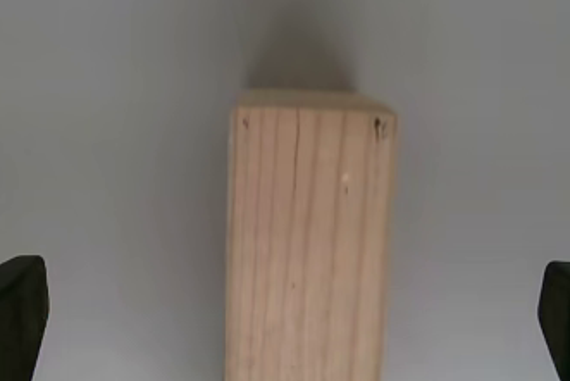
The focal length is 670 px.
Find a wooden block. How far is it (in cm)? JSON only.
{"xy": [312, 169], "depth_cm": 14.6}
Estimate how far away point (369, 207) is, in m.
0.147
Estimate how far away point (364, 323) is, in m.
0.151
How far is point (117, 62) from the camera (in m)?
0.203
